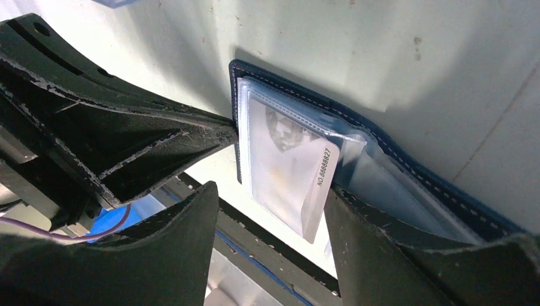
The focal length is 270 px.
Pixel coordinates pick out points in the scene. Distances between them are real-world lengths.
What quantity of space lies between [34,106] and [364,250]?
0.15 metres

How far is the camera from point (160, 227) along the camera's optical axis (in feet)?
0.27

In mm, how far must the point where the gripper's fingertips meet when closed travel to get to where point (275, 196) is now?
30

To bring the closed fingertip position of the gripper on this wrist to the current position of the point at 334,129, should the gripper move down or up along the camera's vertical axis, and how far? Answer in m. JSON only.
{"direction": "up", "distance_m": 0.028}

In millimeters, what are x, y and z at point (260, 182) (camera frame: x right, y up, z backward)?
(-8, -18, -180)

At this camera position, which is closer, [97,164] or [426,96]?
[426,96]

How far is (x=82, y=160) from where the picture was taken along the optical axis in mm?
138

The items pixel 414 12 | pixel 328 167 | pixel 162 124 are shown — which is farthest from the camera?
pixel 162 124

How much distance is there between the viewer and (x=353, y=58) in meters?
0.10

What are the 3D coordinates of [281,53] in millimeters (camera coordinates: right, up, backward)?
(4, 44, -120)

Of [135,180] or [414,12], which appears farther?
[135,180]

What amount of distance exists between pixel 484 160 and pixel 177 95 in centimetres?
18.7

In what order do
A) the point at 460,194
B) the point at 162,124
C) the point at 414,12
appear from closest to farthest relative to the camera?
the point at 414,12
the point at 460,194
the point at 162,124

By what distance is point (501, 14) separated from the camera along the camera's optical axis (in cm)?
7.0

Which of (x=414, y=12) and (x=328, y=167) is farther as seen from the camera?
(x=328, y=167)

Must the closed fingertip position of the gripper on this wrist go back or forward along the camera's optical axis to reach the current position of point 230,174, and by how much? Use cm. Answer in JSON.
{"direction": "forward", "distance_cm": 7.5}

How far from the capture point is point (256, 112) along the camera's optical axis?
0.14 m

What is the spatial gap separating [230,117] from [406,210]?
11.3 centimetres

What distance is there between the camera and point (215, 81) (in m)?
0.16

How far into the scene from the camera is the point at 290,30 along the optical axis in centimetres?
11.1

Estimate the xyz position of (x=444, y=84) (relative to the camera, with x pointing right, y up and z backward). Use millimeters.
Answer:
(55, 22, -87)

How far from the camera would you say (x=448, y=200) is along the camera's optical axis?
10.5 centimetres

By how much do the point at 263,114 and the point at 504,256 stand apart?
4.54 inches

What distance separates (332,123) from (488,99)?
5.3 centimetres

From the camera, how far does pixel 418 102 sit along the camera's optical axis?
95mm

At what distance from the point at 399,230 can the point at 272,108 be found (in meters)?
0.08

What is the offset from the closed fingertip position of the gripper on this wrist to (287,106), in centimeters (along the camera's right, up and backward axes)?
(0.8, 3.9, 2.1)
